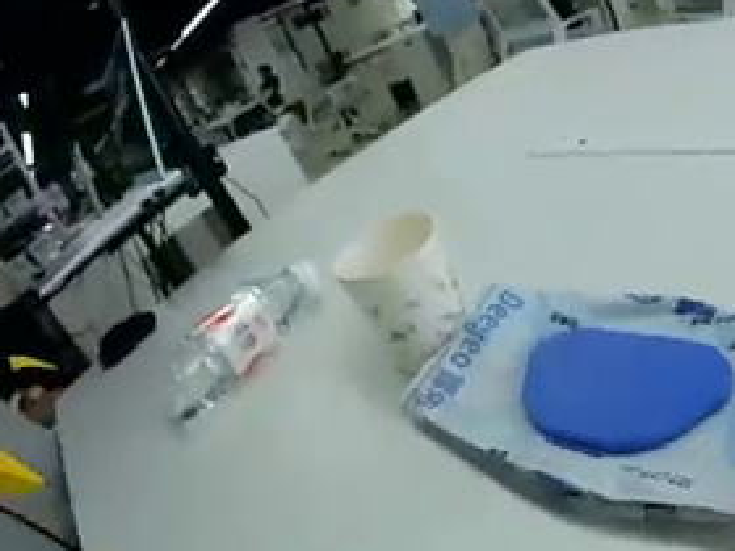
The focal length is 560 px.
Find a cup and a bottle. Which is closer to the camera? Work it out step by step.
Cup: pixel (395, 274), depth ≈ 28.9 cm
Bottle: pixel (248, 326), depth ≈ 42.5 cm
Comparison: 28.9 < 42.5
Closer to the camera: cup
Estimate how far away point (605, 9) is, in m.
3.021
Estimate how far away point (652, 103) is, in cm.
56.7
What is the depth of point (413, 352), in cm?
32.9
